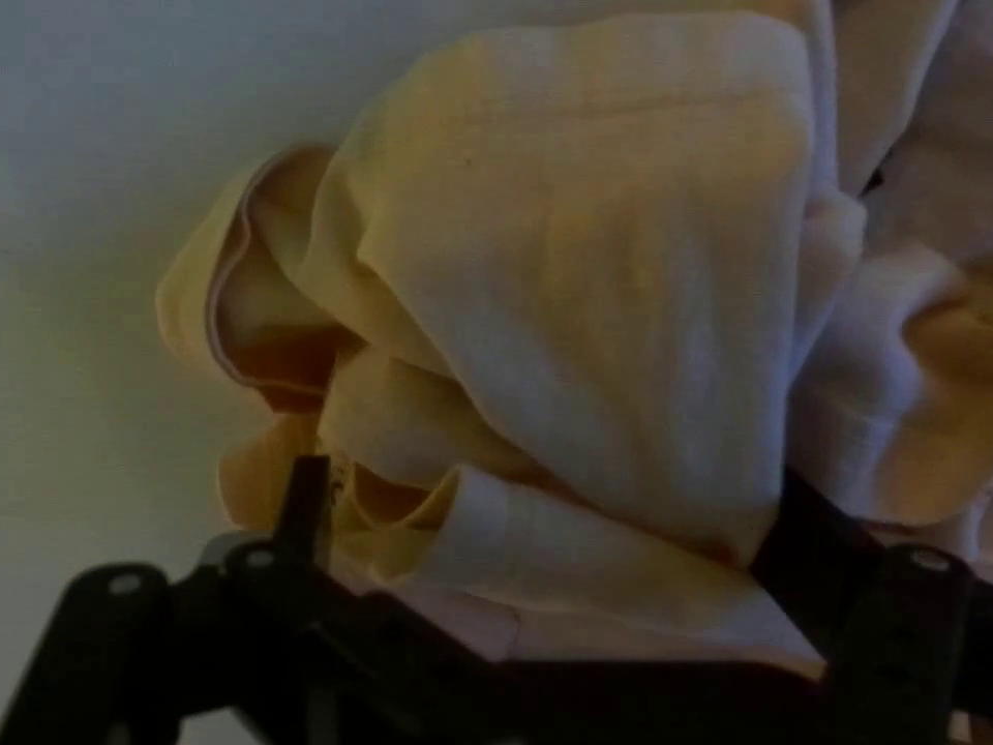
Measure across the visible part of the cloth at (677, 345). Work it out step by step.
True size ≈ 15.6 cm
Edge pixels: (260, 394), (986, 310)
Size in pixels = √((986 - 260)² + (394 - 310)²) = 731 px
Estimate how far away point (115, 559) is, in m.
0.32
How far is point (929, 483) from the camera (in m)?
0.15
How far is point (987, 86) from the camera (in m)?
0.16
